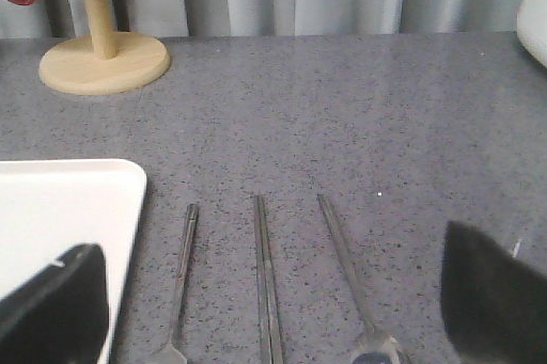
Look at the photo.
right shift needed to reach the white plate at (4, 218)?
a. Yes b. No
=> b. No
How much farther forward along the tool axis is the white plate than the fingertips?
a. 12.8 centimeters b. 18.5 centimeters c. 26.5 centimeters
=> c. 26.5 centimeters
